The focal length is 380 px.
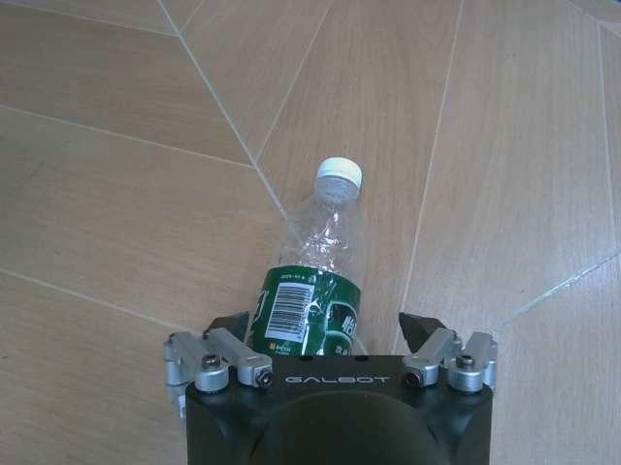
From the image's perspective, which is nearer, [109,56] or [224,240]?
[224,240]

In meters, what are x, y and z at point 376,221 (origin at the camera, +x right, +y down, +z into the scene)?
(0.053, -0.011, 0.284)

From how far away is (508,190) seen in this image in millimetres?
291

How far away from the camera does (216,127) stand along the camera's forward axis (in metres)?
0.323

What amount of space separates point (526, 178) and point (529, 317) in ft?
0.363

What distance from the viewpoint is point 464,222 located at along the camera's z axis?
0.280 m

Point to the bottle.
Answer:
(312, 276)

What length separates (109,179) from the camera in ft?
0.996

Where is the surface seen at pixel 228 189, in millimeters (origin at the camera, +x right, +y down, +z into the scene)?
(-61, -36, 297)

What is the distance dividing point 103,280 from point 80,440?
10.1 cm

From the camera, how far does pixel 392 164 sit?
0.997ft

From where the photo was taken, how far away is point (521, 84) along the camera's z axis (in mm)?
335

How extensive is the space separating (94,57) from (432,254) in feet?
1.174

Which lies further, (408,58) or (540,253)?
(408,58)

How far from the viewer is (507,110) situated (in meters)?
0.323

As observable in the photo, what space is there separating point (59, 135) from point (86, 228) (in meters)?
0.100

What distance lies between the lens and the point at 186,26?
37.3cm
